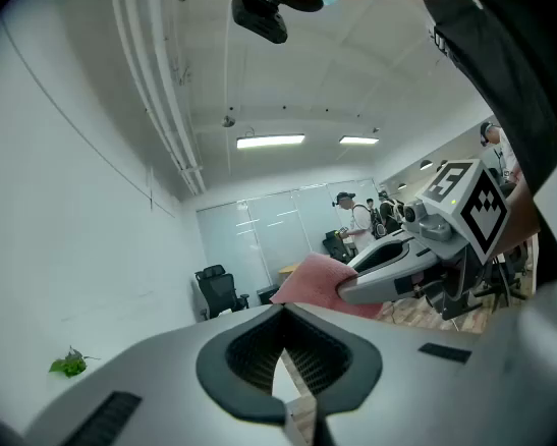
Which one is closer to the lens, point (378, 184) or point (261, 263), in this image? -> point (261, 263)
From this vantage point, how far off is point (286, 101) in m? -> 2.69
So how far away from us is point (244, 269) in this picture in m? -> 3.04
I want to know how far point (339, 136) is from point (264, 278). [m] -> 4.16
